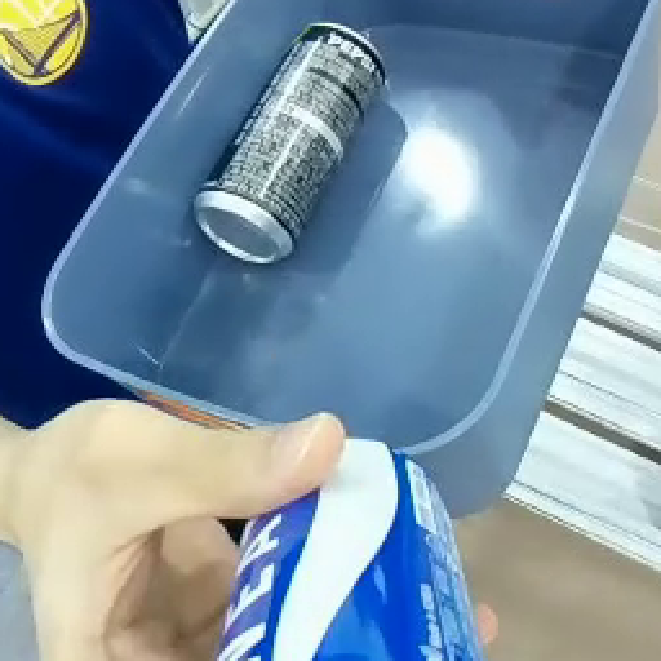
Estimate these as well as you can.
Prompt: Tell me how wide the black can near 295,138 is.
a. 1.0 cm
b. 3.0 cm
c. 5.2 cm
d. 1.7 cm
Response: c

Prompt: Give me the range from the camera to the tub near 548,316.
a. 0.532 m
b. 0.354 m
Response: b

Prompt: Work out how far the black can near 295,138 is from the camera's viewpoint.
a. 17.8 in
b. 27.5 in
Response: a

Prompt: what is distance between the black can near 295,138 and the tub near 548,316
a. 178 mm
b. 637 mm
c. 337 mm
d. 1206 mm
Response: a

